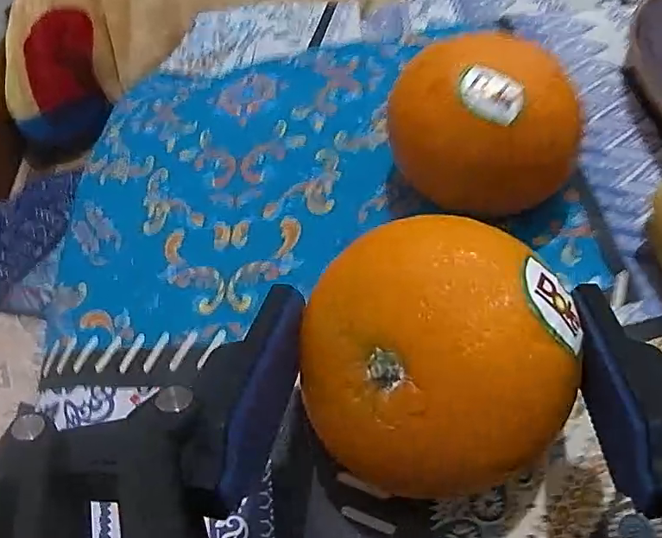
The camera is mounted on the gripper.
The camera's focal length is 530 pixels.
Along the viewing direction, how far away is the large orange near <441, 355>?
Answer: 9 cm
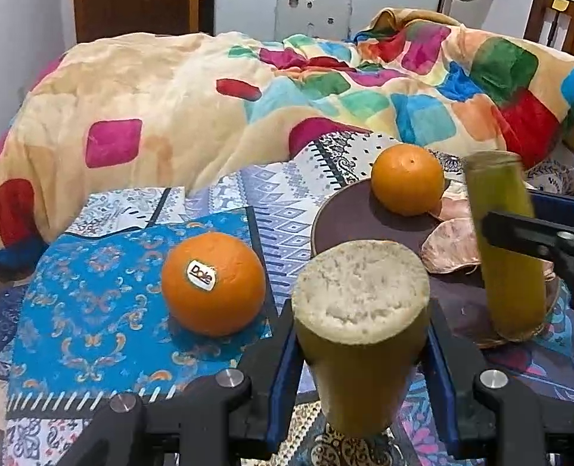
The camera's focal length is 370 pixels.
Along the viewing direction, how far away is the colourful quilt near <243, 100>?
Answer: 57 cm
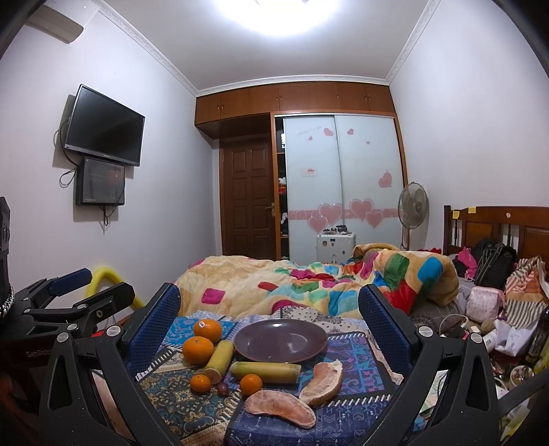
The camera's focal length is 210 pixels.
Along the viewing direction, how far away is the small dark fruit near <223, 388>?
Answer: 25 cm
